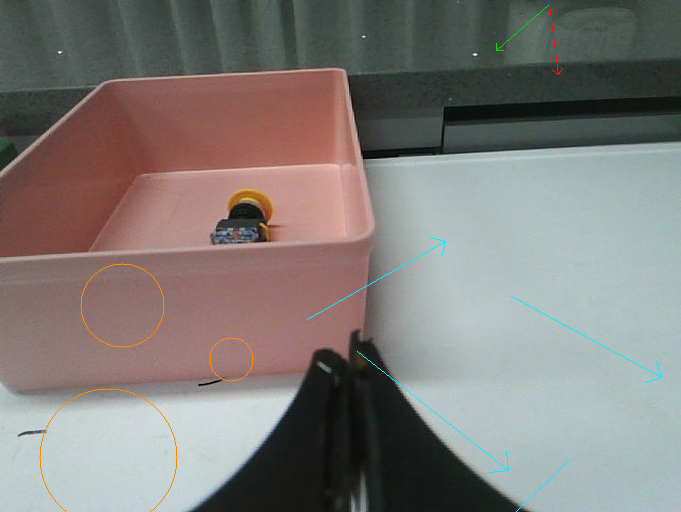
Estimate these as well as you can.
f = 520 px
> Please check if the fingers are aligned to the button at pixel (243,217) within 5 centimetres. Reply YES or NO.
NO
